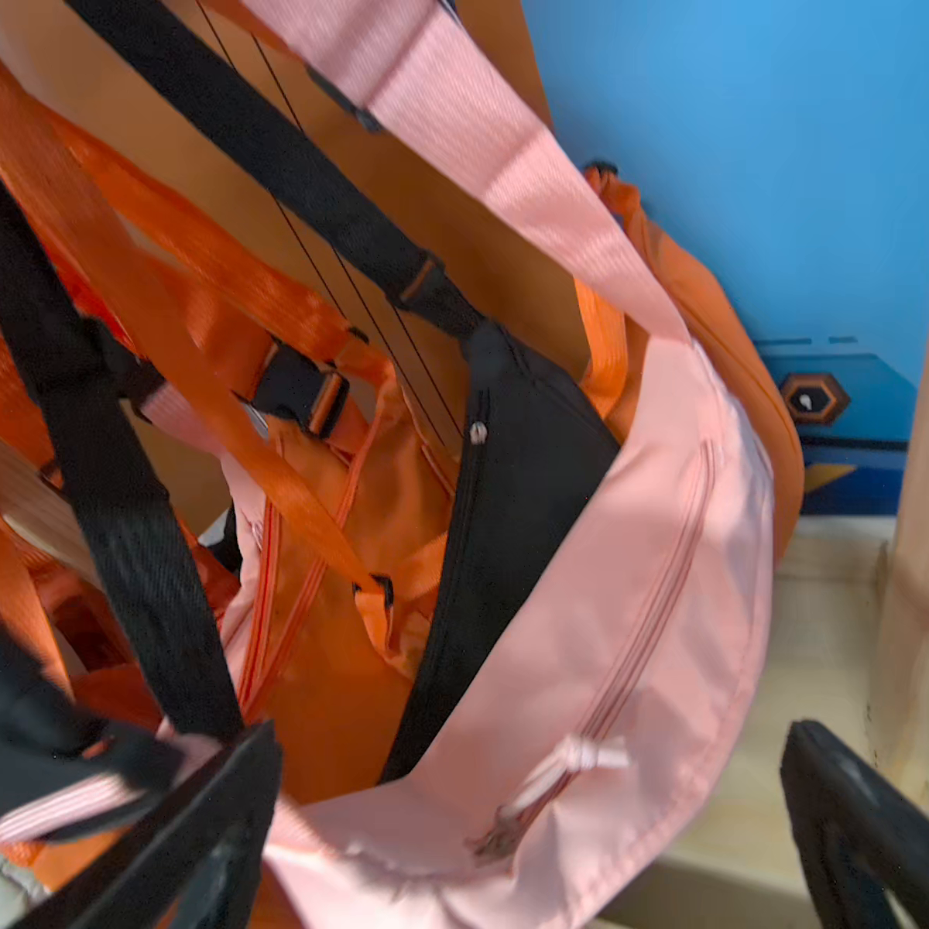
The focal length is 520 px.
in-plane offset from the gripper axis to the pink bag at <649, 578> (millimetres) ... right by 50, down by 59
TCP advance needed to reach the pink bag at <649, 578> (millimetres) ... 119
